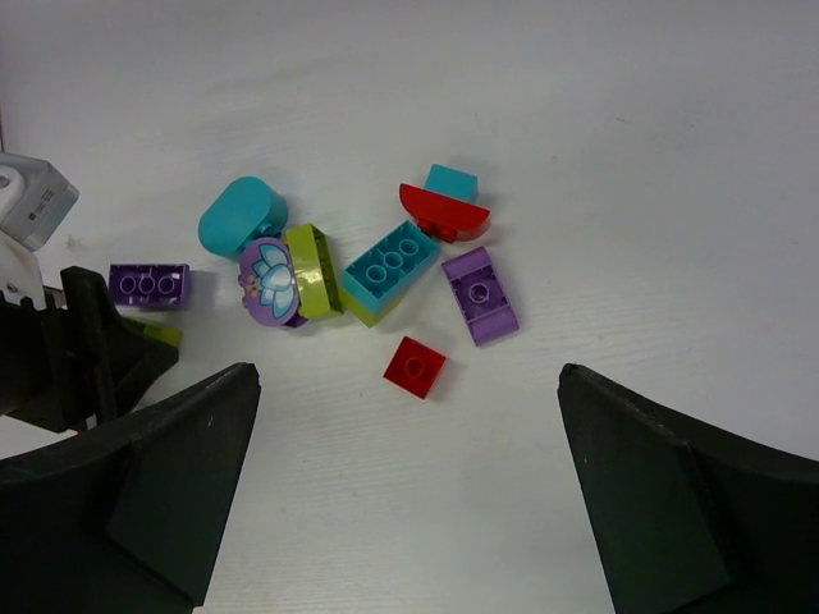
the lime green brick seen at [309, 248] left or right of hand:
Left
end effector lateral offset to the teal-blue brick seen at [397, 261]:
Left: 6 millimeters
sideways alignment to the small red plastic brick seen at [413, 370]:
Right: 5 millimeters
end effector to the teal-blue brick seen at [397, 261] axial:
160 millimeters
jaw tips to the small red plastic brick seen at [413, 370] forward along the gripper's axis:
105 millimeters
